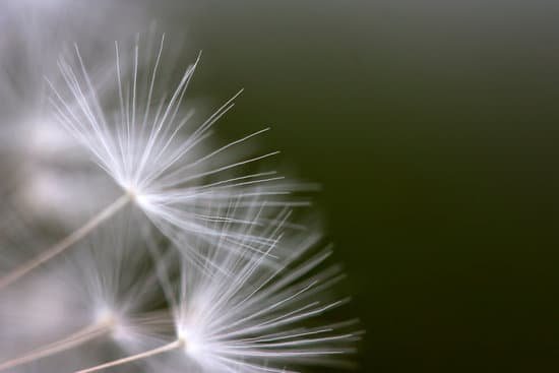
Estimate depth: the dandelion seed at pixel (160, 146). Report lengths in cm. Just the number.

3.0

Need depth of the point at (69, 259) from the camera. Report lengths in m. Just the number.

0.035

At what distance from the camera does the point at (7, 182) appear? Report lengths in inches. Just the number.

1.4

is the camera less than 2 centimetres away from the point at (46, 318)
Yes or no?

No.

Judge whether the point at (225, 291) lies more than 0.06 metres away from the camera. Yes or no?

No.

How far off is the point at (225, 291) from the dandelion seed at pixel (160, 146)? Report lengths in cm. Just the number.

0.6

